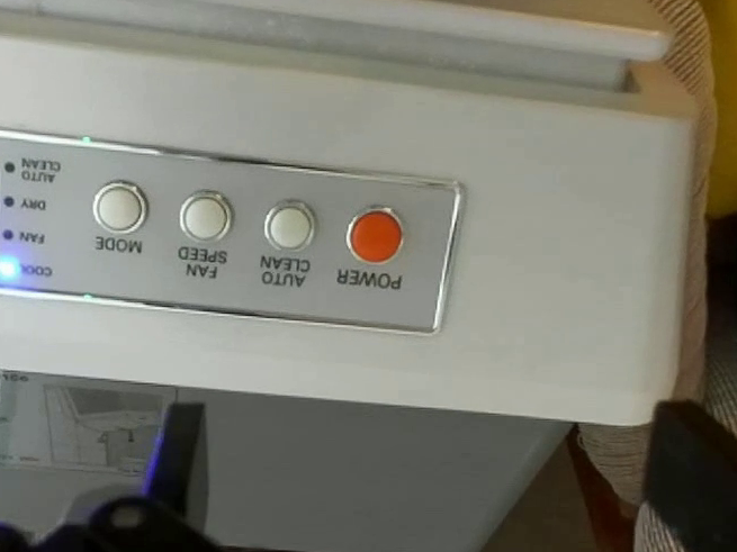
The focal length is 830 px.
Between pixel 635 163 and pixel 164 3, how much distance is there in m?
0.15

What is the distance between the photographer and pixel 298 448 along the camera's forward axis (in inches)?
12.02

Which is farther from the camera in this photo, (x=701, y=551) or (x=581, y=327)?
(x=581, y=327)

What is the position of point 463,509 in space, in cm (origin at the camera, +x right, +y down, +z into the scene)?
(3.8, 9.6, 34.1)

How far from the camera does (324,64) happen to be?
24.8cm

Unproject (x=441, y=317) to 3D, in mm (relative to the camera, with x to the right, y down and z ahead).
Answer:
(23, 13, 264)

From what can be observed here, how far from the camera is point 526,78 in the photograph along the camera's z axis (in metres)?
0.27

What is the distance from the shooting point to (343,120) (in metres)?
0.25

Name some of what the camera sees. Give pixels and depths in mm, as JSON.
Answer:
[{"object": "orange-red POWER button", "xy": [375, 235], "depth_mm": 255}]

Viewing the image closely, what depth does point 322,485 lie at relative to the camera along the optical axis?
323 millimetres

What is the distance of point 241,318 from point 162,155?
0.181 feet

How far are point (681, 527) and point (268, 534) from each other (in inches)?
9.04

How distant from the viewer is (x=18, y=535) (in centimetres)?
10.4

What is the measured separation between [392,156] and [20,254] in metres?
0.12

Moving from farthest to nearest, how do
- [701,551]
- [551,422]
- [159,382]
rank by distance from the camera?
[551,422] → [159,382] → [701,551]

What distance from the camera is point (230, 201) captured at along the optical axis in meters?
0.24

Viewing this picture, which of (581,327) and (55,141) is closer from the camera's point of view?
(55,141)

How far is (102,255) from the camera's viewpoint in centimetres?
24.3
